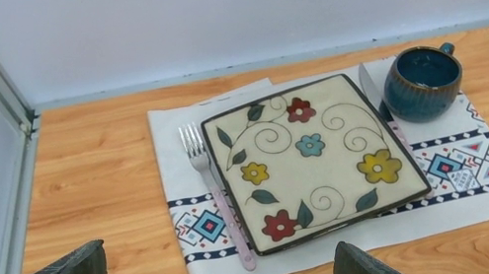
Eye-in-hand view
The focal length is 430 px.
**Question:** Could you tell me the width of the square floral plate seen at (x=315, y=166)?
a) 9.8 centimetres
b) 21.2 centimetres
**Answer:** b

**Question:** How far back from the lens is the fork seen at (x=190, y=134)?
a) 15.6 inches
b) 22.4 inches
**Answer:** b

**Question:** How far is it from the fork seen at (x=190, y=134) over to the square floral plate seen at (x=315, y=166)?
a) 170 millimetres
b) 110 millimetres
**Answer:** a

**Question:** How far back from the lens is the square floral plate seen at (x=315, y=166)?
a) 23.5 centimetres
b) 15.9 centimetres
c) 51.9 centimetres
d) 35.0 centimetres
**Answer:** c

